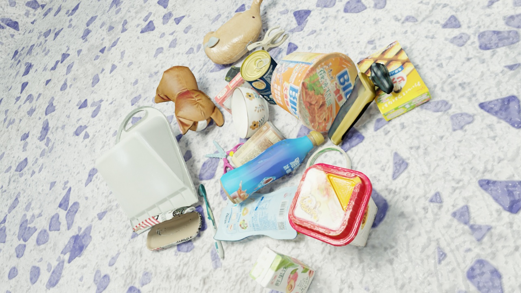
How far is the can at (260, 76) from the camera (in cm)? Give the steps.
Edges: (267, 51), (267, 101)
Real size ~ 11.1 cm
Size in pixels = 101 - 51 = 50 px
Focal length ~ 370 px
Depth = focal length * real size / size in pixels = 370 * 11.1 / 50 = 82.1 cm
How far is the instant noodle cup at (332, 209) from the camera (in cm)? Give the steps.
Edges: (297, 188), (373, 217)
Real size ~ 13.1 cm
Size in pixels = sqrt((373 - 297)**2 + (217 - 188)**2) = 81 px
Depth = focal length * real size / size in pixels = 370 * 13.1 / 81 = 59.8 cm
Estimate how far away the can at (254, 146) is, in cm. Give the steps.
Edges: (230, 159), (277, 129)
Real size ~ 11.8 cm
Size in pixels = sqrt((277 - 230)**2 + (159 - 129)**2) = 56 px
Depth = focal length * real size / size in pixels = 370 * 11.8 / 56 = 78.0 cm
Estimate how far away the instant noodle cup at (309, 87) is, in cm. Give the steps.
Edges: (346, 54), (304, 125)
Real size ~ 16.1 cm
Size in pixels = sqrt((346 - 304)**2 + (125 - 54)**2) = 82 px
Depth = focal length * real size / size in pixels = 370 * 16.1 / 82 = 72.6 cm
